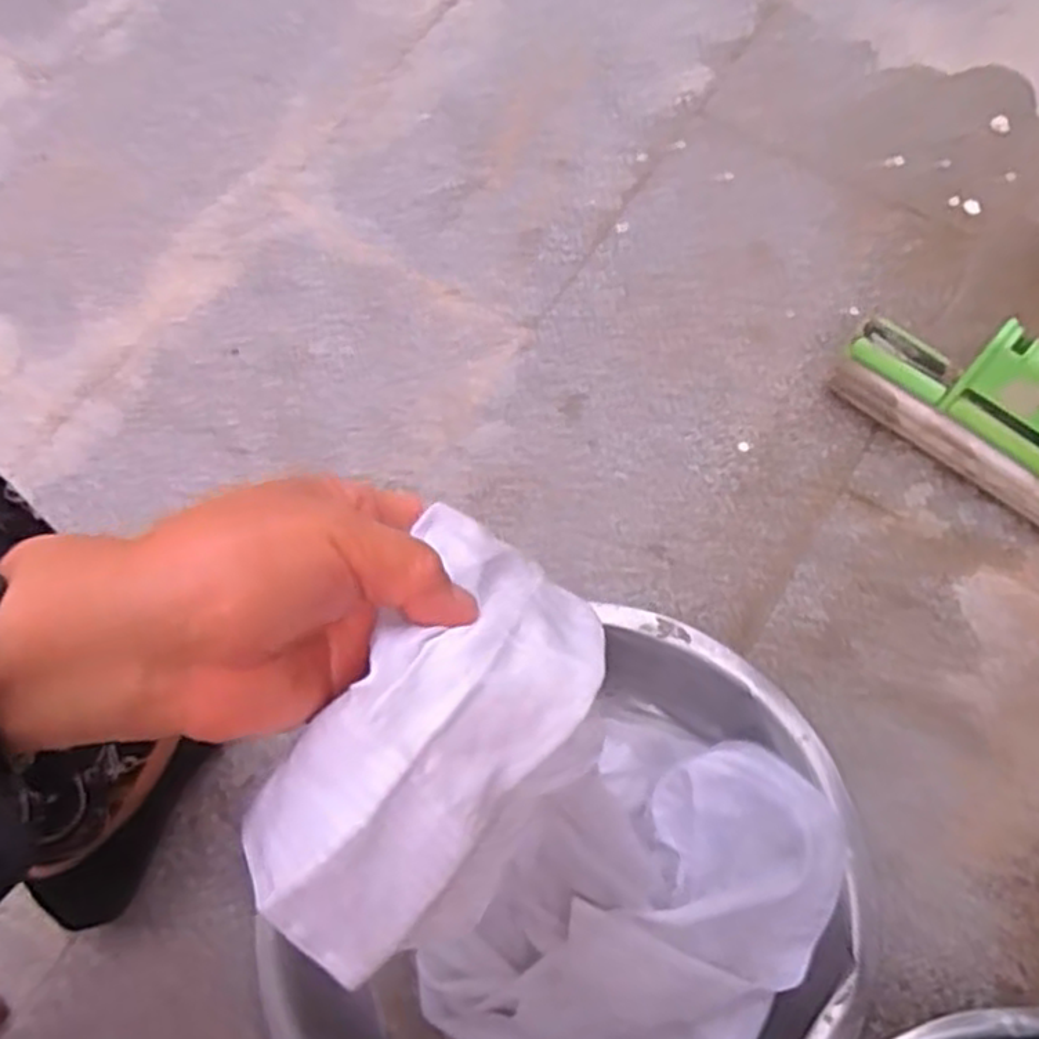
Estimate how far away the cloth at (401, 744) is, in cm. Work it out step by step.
Opposite edges: (542, 572), (315, 962)
True size ≈ 14.3 cm
Apparent size = sqrt((542 - 315)^2 + (962 - 572)^2) = 451 px
Focal length ≈ 930 px
Distance from the camera = focal length * true size / apparent size = 930 * 14.3 / 451 = 29.5 cm
